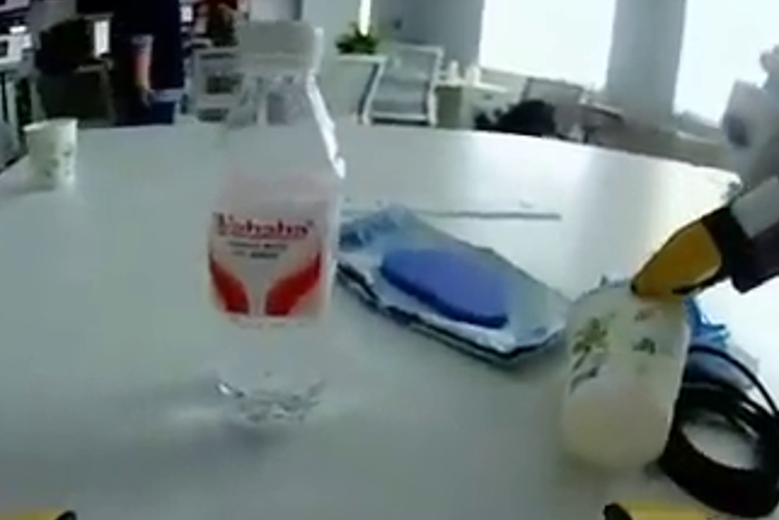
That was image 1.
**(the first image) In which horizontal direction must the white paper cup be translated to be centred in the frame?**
right

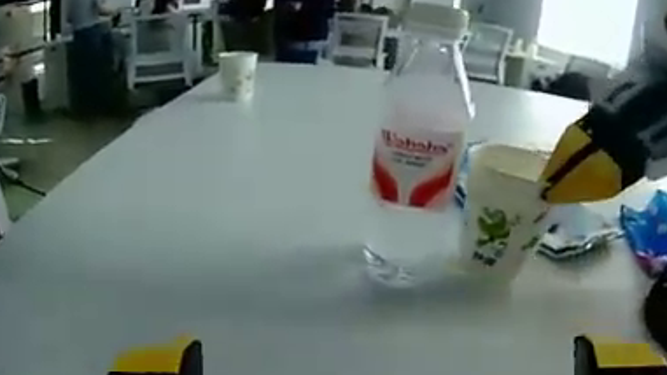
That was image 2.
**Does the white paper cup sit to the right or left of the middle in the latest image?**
right

